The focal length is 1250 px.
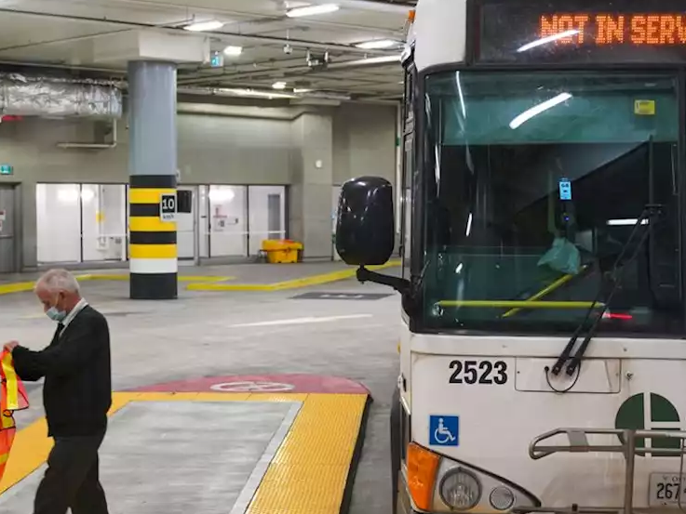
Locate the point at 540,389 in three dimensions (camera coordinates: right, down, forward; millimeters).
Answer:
(777, 524, 4884)

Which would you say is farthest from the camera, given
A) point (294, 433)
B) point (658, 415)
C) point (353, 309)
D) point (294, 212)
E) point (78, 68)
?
point (294, 212)

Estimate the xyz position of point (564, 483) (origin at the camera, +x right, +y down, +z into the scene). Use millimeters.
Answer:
(874, 896, 4877)

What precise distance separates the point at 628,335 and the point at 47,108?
23841mm

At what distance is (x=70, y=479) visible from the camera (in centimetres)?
595

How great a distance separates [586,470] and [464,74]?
1.65 m

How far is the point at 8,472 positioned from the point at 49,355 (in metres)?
3.49

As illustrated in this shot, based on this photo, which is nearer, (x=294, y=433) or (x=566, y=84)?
(x=566, y=84)

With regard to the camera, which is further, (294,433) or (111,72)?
(111,72)

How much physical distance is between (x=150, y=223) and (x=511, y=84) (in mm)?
20001

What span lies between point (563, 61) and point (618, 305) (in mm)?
1004

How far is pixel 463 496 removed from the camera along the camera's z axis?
16.2 feet

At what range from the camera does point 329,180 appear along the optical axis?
39268mm

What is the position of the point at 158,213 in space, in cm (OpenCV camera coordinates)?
(-359, -85, 2459)

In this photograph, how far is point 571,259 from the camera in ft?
16.3

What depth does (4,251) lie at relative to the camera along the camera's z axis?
32.8 meters

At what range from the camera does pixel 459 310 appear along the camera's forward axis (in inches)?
197

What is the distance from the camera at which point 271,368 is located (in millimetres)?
14722

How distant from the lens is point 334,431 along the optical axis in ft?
33.8

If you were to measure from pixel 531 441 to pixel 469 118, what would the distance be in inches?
51.8

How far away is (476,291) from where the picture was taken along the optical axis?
5018 millimetres

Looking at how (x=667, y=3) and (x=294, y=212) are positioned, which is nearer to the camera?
(x=667, y=3)

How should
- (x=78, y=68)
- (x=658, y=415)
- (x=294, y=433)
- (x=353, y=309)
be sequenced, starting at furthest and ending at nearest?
(x=78, y=68) → (x=353, y=309) → (x=294, y=433) → (x=658, y=415)
